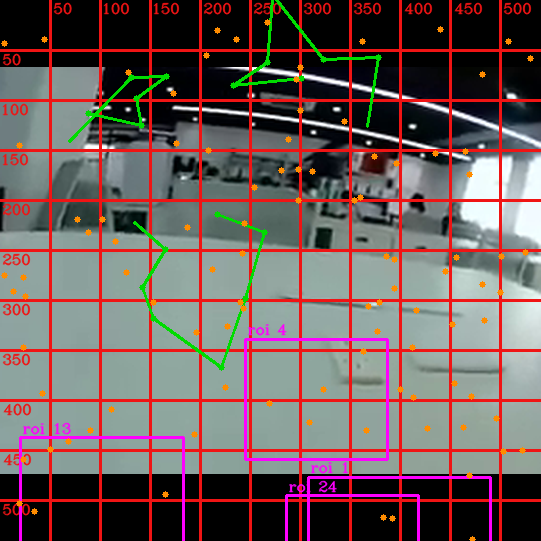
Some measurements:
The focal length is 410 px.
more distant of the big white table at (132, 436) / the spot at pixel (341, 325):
the spot at pixel (341, 325)
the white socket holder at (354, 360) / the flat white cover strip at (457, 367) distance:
4.1 inches
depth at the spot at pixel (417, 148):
220.7 inches
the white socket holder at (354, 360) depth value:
14.2 inches
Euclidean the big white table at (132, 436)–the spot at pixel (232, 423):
2.6 inches
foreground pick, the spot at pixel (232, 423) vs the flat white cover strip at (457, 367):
the spot at pixel (232, 423)
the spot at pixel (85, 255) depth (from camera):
29.9 inches
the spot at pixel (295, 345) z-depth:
15.4 inches
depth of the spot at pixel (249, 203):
50.5 inches
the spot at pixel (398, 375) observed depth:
13.2 inches
